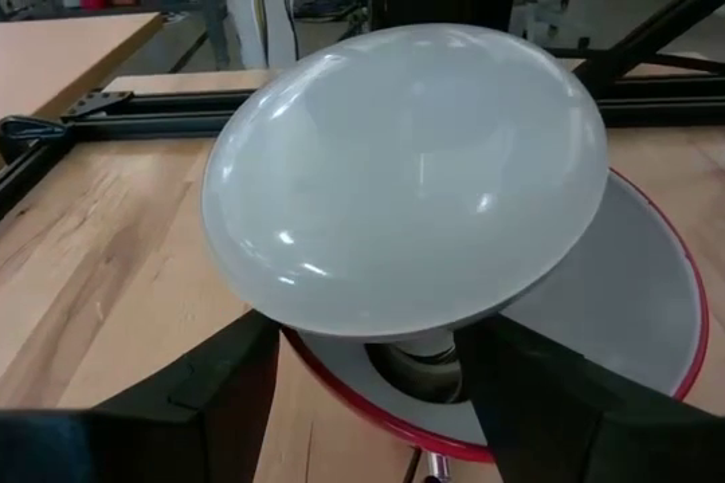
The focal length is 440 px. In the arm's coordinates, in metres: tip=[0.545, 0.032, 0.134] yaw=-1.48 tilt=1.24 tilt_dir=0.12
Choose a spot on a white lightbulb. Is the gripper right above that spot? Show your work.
White lightbulb: pixel (404, 180)
Spot straight below the gripper: (370, 321)
Gap right in the image: about 0.007 m
Gap up in the image: about 0.003 m
Image right, in the arm's axes = (cos(yaw), sin(yaw)) = (cos(-1.48), sin(-1.48)) = (0.091, -0.996)
Image up, in the arm's axes = (-sin(yaw), cos(yaw)) = (0.996, 0.091)
Move = gap right * image right + gap up * image up = 0.007 * (0.091, -0.996) + 0.003 * (0.996, 0.091) = (0.004, -0.007) m
New position = tip + move = (0.545, 0.032) + (0.004, -0.007) = (0.549, 0.025) m
Distance to move = sqrt(0.004^2 + (-0.007)^2) = 0.008 m
Lined up (within 0.02 m)? 0.008 < 0.02, so yes
